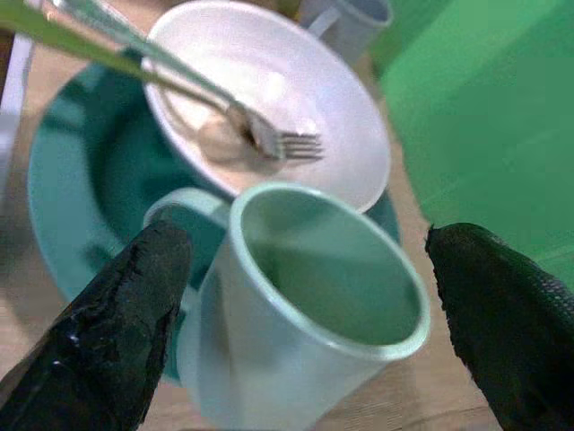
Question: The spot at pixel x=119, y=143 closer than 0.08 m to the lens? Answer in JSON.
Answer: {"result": false}

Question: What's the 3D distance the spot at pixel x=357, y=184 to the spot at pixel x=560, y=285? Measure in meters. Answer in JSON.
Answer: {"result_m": 0.169}

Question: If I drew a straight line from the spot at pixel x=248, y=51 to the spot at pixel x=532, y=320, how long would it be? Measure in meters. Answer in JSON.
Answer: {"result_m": 0.227}

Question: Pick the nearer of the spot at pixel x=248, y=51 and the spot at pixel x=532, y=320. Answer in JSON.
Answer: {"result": "spot at pixel x=532, y=320"}

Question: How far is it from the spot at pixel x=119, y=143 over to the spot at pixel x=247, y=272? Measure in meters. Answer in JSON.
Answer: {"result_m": 0.128}

